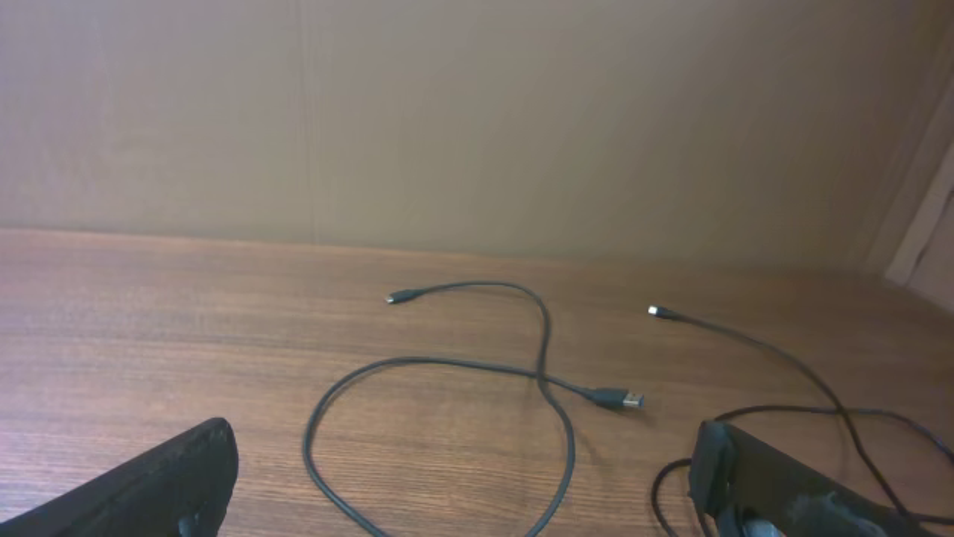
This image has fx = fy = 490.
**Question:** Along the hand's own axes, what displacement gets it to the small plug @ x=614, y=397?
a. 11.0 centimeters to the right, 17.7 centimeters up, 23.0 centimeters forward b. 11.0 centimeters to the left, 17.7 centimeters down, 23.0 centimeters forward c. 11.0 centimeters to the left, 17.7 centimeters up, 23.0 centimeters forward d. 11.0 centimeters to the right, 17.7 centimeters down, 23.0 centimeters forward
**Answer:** d

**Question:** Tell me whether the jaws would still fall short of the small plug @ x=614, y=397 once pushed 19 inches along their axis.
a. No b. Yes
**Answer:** a

